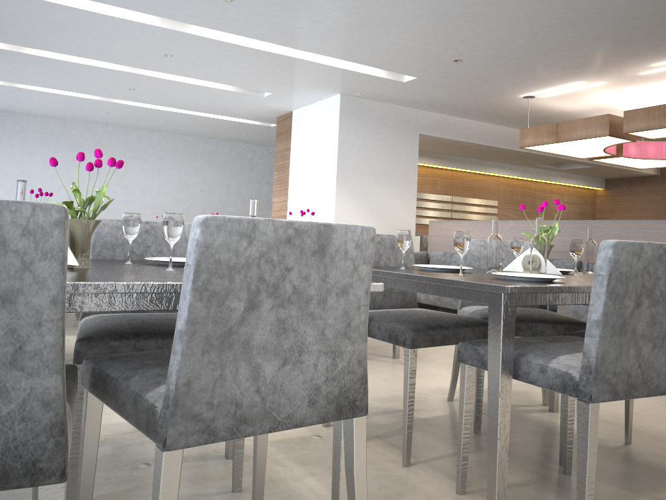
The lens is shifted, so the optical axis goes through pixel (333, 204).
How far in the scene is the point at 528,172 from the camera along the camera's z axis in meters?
10.3

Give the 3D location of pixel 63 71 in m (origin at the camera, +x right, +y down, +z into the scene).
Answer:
(-3.12, -1.54, 6.66)

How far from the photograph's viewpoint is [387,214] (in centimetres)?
735

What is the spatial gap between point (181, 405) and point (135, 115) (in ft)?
28.7

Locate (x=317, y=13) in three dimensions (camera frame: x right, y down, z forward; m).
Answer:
(-0.13, -1.51, 4.55)

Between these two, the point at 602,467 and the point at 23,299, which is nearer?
the point at 23,299

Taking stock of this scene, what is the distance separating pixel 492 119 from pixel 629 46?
313 centimetres

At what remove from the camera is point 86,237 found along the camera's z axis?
132 cm

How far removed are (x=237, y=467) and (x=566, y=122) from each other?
5621 mm

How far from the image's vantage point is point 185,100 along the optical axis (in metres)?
7.82

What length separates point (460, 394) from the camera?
5.60 ft

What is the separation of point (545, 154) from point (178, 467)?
8.84 metres

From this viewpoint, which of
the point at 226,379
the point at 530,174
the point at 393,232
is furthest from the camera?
the point at 530,174

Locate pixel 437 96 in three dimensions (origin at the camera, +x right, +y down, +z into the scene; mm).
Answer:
(1256, -1306, 6919)

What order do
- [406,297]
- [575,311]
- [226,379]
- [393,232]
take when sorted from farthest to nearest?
[393,232], [575,311], [406,297], [226,379]

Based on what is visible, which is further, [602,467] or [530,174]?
[530,174]

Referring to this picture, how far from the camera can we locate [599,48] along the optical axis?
503 cm

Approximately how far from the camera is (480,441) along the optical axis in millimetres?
2154

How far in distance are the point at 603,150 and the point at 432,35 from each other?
2.97 meters

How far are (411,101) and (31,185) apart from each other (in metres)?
6.31

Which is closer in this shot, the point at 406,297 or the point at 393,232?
the point at 406,297

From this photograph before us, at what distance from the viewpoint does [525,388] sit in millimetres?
2992

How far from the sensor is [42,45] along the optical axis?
5725mm
